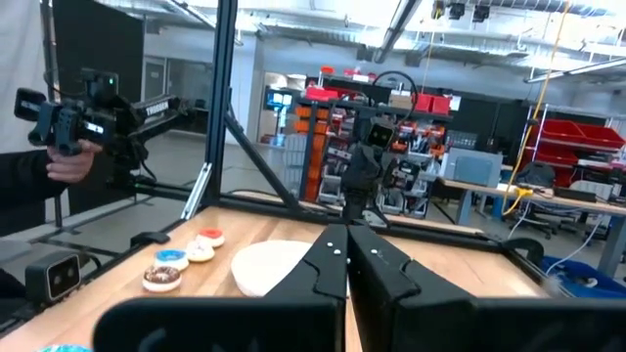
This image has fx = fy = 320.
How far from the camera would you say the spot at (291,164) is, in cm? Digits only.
298
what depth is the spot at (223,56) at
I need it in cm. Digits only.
73
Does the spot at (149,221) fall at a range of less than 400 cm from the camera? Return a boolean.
true
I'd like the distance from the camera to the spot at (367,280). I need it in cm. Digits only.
8
